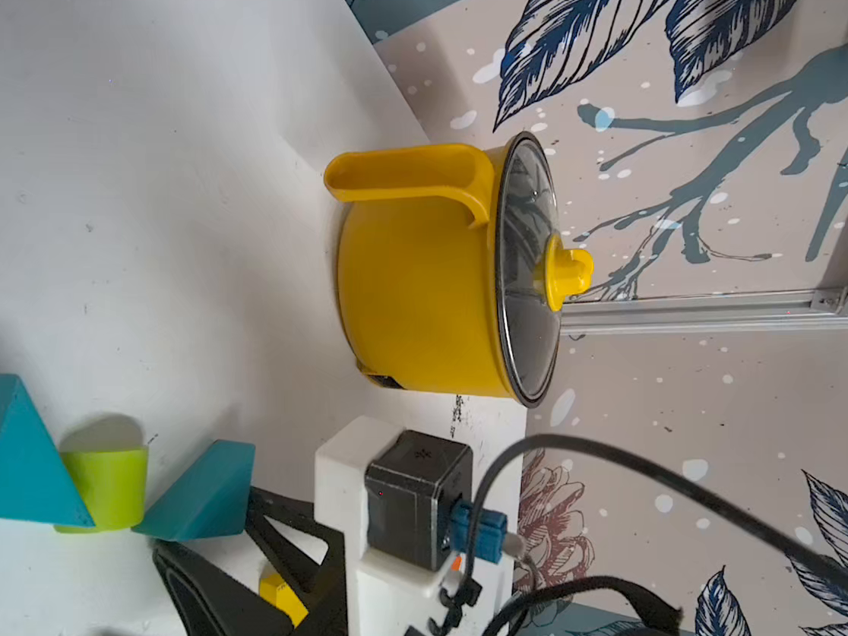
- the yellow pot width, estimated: 16.9 centimetres
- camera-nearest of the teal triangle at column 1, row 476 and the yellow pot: The teal triangle
